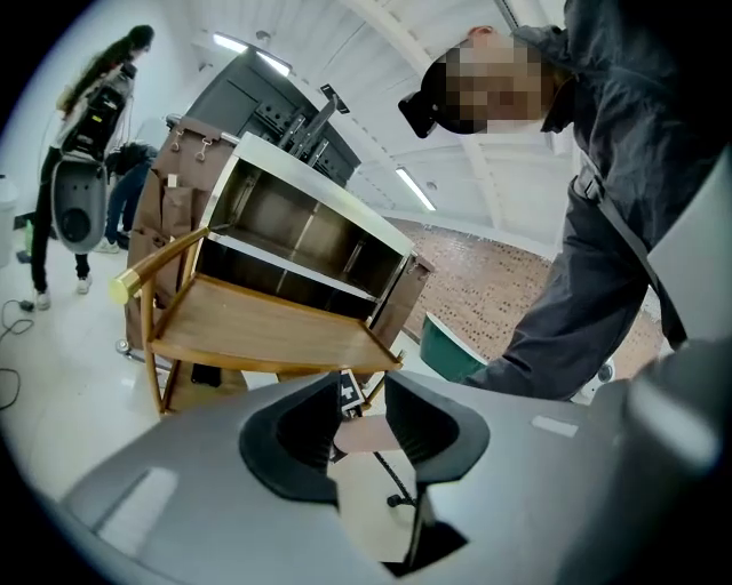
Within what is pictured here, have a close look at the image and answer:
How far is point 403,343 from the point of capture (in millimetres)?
3177

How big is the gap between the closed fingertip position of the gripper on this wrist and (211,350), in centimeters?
30.6

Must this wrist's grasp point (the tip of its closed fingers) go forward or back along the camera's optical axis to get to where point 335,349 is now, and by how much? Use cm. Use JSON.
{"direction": "forward", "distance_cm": 36.5}

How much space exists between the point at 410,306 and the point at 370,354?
507 mm

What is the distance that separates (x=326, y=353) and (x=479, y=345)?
9.838ft

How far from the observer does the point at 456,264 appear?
3234 mm

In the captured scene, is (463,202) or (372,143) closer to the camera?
(372,143)

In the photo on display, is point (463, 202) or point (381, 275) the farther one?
point (463, 202)

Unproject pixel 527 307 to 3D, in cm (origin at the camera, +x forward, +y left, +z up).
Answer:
(214.9, -255.8, -27.4)

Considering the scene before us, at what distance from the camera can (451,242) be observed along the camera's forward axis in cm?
345.3

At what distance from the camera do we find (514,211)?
2202 millimetres

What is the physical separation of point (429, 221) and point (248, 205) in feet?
13.589

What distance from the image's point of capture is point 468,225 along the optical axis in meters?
3.254

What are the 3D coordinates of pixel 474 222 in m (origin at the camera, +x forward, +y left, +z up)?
(3.187, -2.283, 1.460)

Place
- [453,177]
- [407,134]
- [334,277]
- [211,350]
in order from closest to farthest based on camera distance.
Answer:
[211,350] < [334,277] < [407,134] < [453,177]

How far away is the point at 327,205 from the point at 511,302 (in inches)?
123.92

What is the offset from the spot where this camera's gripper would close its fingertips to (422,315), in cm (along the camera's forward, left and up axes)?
(337.0, -115.9, -47.3)

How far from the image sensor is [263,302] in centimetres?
47.8

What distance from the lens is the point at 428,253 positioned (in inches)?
149.66

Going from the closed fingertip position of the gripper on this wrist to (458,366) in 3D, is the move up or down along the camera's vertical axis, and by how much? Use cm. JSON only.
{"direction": "down", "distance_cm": 107.5}

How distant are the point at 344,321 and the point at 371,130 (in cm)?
334.5

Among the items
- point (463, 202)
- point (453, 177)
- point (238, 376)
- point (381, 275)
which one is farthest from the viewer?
point (463, 202)

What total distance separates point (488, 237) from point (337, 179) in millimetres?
3108

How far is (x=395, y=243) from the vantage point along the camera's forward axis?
711 millimetres

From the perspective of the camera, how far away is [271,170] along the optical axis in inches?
15.62

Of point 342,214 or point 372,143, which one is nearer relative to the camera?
point 342,214

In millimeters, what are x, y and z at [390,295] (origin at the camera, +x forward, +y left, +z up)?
(836, -117, -23)
